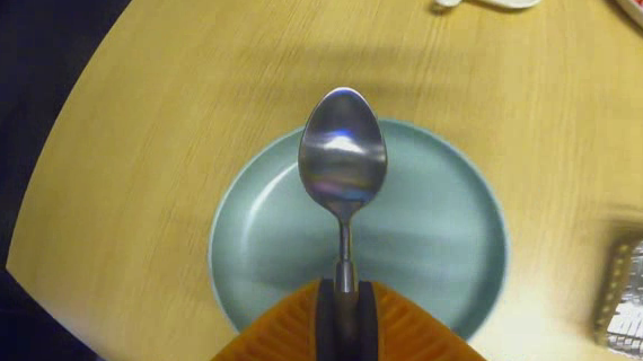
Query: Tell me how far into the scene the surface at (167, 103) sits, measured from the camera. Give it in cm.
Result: About 34.8 cm
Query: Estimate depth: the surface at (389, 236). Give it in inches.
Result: About 9.6 in
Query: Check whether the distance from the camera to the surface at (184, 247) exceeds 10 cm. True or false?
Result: True
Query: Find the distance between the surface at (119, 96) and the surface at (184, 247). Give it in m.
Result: About 0.233 m
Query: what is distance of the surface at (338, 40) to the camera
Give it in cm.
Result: About 31.5 cm
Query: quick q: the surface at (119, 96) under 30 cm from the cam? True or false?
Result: False
